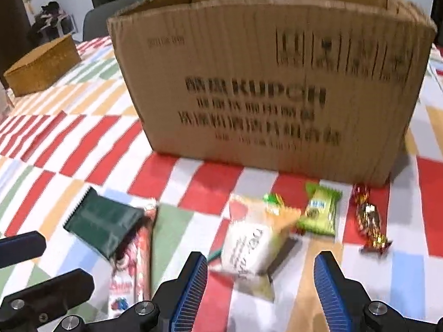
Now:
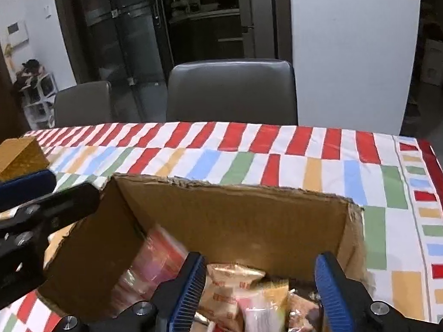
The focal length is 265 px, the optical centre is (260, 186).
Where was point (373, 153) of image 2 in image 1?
hidden
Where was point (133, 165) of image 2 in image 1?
hidden
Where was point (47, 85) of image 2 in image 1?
[67, 24]
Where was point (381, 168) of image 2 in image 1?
hidden
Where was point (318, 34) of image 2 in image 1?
out of view
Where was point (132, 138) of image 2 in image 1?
hidden
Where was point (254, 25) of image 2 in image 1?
out of view
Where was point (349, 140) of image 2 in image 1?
hidden
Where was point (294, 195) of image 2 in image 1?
out of view
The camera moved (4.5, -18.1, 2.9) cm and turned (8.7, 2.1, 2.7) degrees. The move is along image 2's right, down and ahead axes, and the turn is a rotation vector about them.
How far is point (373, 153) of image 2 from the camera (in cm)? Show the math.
Match in image 1: hidden, so can't triangulate
Estimated depth ≈ 47.8 cm
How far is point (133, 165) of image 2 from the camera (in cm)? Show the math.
Match in image 1: hidden, so can't triangulate
Estimated depth ≈ 50.6 cm
